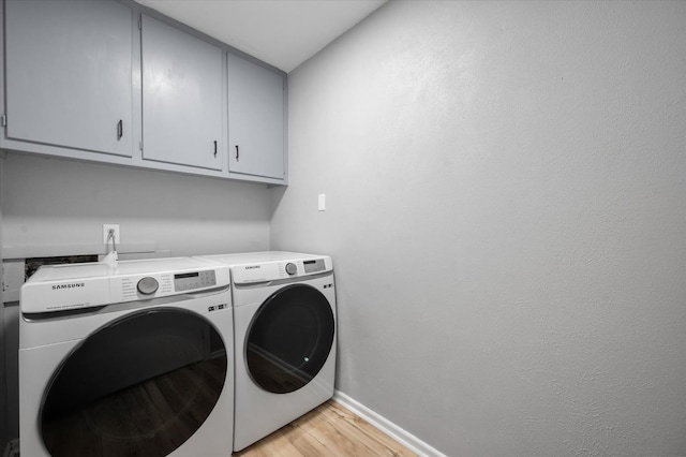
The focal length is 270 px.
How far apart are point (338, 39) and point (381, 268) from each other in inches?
57.6

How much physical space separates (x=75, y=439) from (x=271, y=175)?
1575 millimetres

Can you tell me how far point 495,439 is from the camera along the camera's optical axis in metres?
1.08

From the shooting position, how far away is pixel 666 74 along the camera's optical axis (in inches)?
29.8

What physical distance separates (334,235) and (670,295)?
1.40 m

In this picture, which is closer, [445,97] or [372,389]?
[445,97]

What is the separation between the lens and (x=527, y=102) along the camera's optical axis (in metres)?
0.99

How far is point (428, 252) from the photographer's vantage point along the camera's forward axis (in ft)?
4.24

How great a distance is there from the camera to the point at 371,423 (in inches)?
59.6

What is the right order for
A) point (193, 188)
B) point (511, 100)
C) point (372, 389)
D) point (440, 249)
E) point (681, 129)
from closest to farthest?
point (681, 129)
point (511, 100)
point (440, 249)
point (372, 389)
point (193, 188)

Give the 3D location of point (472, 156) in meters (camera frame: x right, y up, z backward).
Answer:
(0.55, 0.31, -1.14)

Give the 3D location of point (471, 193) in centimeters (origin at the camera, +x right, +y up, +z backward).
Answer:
(55, 15, -115)

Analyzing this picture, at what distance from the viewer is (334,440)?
4.58 ft

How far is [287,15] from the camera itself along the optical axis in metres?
1.51

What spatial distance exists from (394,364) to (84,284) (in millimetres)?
1372

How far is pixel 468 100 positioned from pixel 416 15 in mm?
557

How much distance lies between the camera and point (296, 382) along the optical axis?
1.48 metres

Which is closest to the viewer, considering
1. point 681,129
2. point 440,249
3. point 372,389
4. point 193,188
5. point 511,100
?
point 681,129

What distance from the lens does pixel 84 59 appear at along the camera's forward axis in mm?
1245

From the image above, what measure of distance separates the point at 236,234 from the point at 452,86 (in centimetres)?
175

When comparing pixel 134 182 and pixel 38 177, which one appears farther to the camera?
pixel 134 182

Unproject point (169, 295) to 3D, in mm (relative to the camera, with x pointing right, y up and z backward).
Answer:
(-681, -264, -1057)
